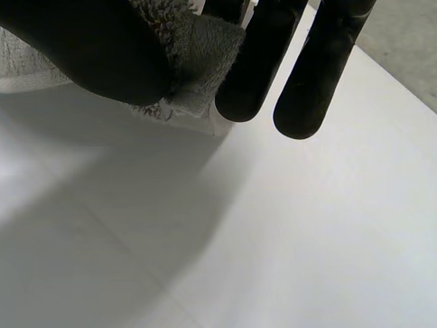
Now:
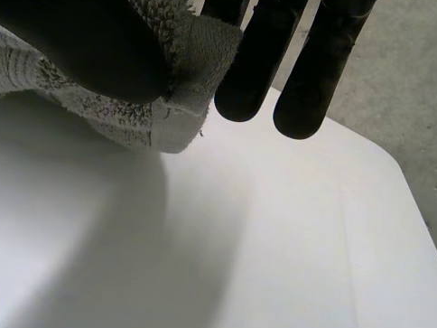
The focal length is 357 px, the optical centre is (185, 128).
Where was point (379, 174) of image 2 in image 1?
out of view
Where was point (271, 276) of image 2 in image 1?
[365, 262]
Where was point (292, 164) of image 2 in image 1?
[397, 154]
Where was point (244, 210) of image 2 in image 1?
[345, 188]
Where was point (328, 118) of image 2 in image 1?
out of view
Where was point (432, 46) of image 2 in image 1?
out of view
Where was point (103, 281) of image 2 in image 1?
[211, 219]
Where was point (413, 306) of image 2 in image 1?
out of view
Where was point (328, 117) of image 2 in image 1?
out of view
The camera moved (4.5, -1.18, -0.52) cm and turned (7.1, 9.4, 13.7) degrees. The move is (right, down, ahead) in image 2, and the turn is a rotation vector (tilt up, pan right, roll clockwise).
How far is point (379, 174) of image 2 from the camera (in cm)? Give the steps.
Same point in image 1: out of view, so can't triangulate
Estimated depth ≈ 51.0 cm
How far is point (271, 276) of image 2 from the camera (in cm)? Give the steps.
Same point in image 1: (365, 262)
Lens distortion: small
With the camera's turn undone = (365, 262) rotated by (-7.1, -9.4, -13.7) degrees = (334, 263)
Parallax in x = 334 − 271 = 63 px
Pixels from centre = 334 − 185 = 149 px
Depth = (focal length × move right − pixels from centre × move ahead) / parallax = (357 × 4.5 − 149 × (-0.52)) / 63 = (1606.5 − (-77.48)) / 63 = 1683.98 / 63 = 26.7 cm
